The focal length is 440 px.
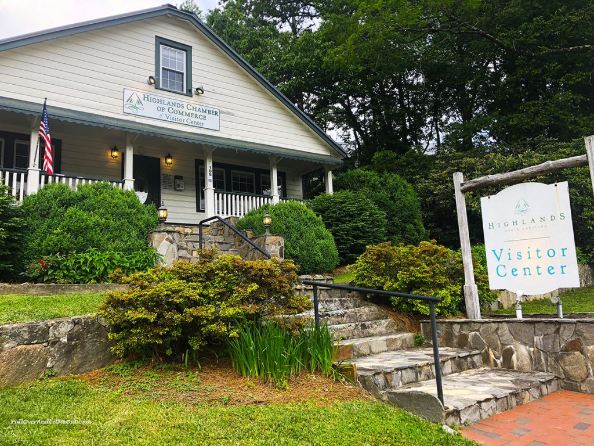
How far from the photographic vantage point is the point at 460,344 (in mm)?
5809

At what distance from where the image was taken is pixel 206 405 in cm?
368

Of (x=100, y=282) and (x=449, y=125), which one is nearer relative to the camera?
(x=100, y=282)

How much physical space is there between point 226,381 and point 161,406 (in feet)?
2.39

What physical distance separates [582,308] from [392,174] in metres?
7.98

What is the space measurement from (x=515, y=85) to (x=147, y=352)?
719 inches

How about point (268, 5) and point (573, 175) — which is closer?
point (573, 175)

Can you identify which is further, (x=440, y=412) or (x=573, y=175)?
(x=573, y=175)

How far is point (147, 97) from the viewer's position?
1173cm

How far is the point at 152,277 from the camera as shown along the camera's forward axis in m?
4.84

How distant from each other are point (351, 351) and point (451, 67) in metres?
18.9

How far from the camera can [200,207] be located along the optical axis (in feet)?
43.0

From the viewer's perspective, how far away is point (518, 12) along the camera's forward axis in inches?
651

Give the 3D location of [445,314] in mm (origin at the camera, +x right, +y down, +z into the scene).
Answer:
(2183, 1346, 6500)

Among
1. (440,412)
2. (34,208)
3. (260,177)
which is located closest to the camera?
(440,412)

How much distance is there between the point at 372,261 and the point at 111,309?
389 cm

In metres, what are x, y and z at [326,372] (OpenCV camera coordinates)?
(0.29, 1.49, 4.40)

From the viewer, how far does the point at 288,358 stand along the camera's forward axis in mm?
4305

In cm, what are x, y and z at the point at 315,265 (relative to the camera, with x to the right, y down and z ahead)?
(40, 90, 946)

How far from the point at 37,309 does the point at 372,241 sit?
875 cm

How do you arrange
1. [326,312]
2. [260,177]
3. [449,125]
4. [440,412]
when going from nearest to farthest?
[440,412], [326,312], [260,177], [449,125]

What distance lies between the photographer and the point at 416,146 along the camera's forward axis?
21.1m

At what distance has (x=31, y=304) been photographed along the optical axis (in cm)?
499
